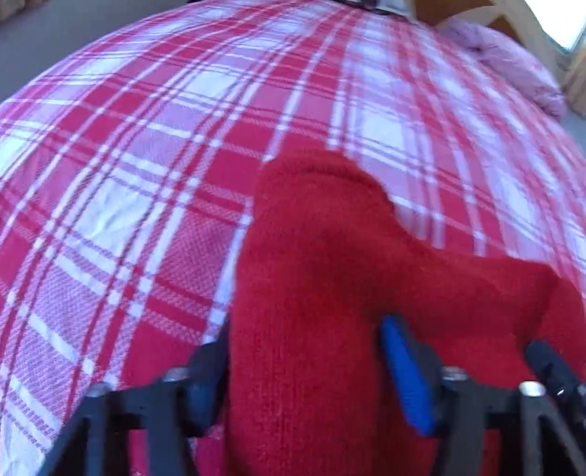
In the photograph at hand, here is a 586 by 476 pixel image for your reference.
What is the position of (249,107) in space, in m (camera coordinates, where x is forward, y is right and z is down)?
(0.219, -0.037, -0.109)

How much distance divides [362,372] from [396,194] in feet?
0.45

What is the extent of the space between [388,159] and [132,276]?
0.19 m

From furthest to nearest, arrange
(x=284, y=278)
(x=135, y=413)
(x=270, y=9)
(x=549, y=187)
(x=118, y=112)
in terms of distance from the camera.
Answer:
(x=270, y=9)
(x=549, y=187)
(x=118, y=112)
(x=284, y=278)
(x=135, y=413)

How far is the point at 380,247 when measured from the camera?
10.5 centimetres

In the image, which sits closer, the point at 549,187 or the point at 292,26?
the point at 549,187

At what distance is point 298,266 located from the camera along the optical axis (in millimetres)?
93

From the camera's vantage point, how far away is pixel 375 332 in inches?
3.75

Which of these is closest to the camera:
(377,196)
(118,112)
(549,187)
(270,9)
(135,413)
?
(135,413)

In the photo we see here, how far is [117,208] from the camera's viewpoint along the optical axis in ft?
0.48

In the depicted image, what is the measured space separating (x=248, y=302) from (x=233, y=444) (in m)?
0.05

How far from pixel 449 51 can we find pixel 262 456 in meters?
1.00

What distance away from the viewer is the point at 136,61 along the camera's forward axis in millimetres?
248

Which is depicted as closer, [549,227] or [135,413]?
[135,413]

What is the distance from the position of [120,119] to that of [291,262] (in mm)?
202

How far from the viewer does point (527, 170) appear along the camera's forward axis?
291mm

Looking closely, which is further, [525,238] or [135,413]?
[525,238]

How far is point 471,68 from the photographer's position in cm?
59.4

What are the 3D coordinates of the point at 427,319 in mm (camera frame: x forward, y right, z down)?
(104, 55, 33)

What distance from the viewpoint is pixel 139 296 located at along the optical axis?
12.1 centimetres

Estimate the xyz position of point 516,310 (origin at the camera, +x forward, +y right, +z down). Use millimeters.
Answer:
(116, 122, 39)

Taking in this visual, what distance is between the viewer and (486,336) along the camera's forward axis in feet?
0.34

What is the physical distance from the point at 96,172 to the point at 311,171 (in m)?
0.15
